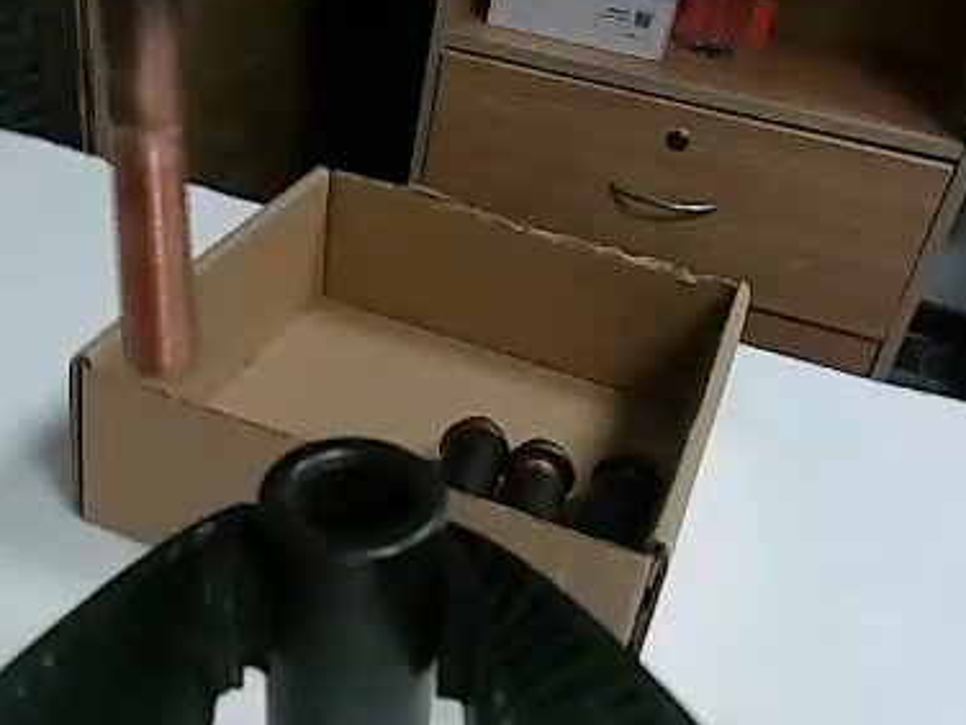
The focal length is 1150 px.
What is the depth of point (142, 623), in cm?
11.2
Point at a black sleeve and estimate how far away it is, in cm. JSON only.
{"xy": [355, 638], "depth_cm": 12.4}
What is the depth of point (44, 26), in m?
1.24
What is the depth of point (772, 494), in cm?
37.1
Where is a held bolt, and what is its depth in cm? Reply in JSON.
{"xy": [142, 147], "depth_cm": 14.7}
